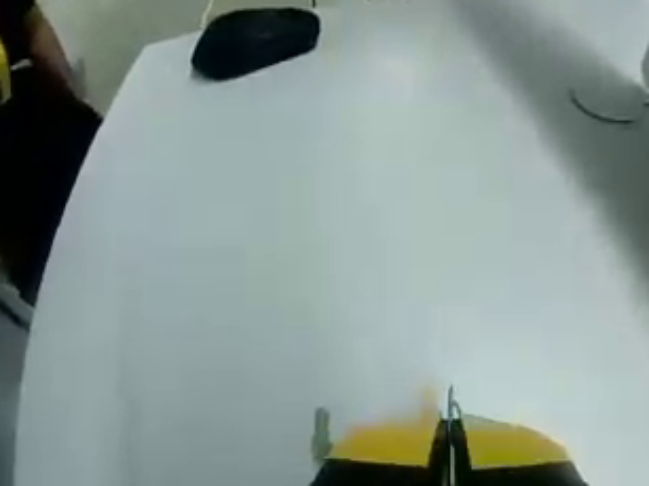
<question>is the tabletop at pixel (x=375, y=195) closer than 9 centimetres to the camera</question>
<answer>No</answer>
<question>Camera distance of the surface at (x=258, y=144) (cm)? A rough figure will do. Use a full sentence.</question>
<answer>The surface at (x=258, y=144) lies at roughly 25 centimetres from the camera.</answer>
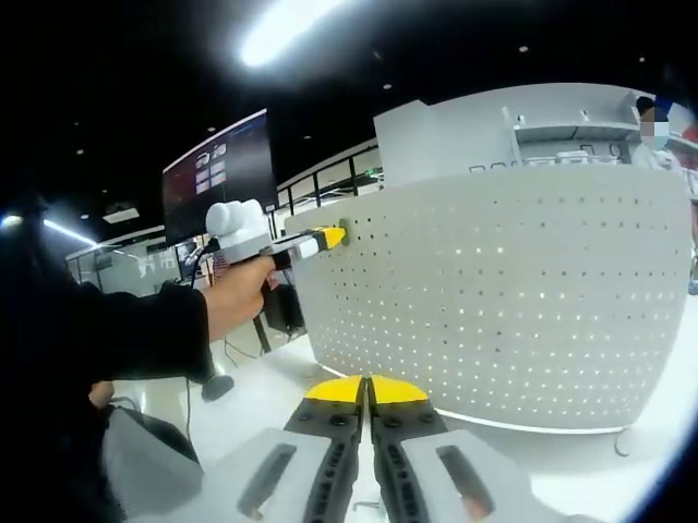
<question>is the dark screen at pixel (x=218, y=174) closer than 31 centimetres to the camera</question>
<answer>No</answer>
<question>Camera distance of the plate at pixel (x=502, y=294) (cm)? A rough figure will do. Use a full sentence.</question>
<answer>The plate at pixel (x=502, y=294) lies at roughly 23 centimetres from the camera.</answer>
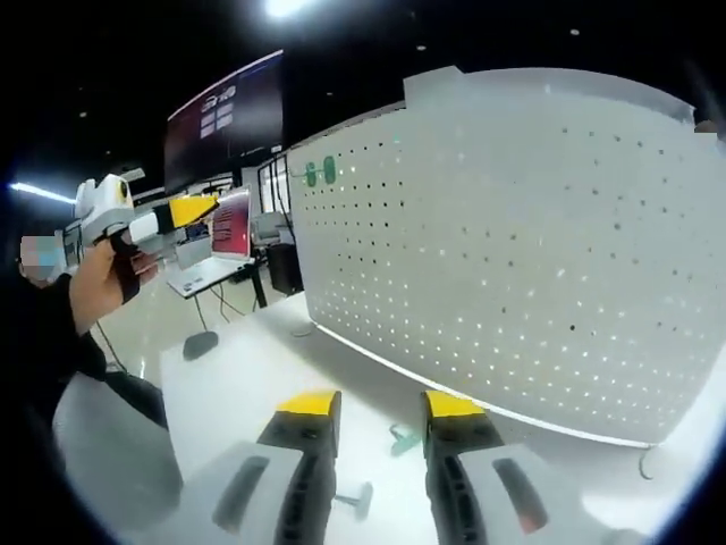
<question>is the white perforated pegboard panel at pixel (x=533, y=250) closer than 9 centimetres to the camera</question>
<answer>No</answer>
<question>Camera distance of the surface at (x=548, y=164) (cm)? A rough figure will do. Use a full sentence.</question>
<answer>The surface at (x=548, y=164) lies at roughly 15 centimetres from the camera.</answer>
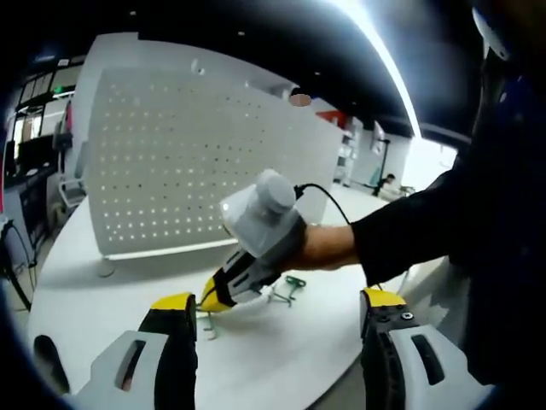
<question>is the surface at (x=208, y=66) closer than 110 centimetres to the camera</question>
<answer>No</answer>
<question>Camera distance of the perforated mounting plate at pixel (x=205, y=162) (cm)? A rough figure will do. Use a full sentence.</question>
<answer>The perforated mounting plate at pixel (x=205, y=162) lies at roughly 33 centimetres from the camera.</answer>
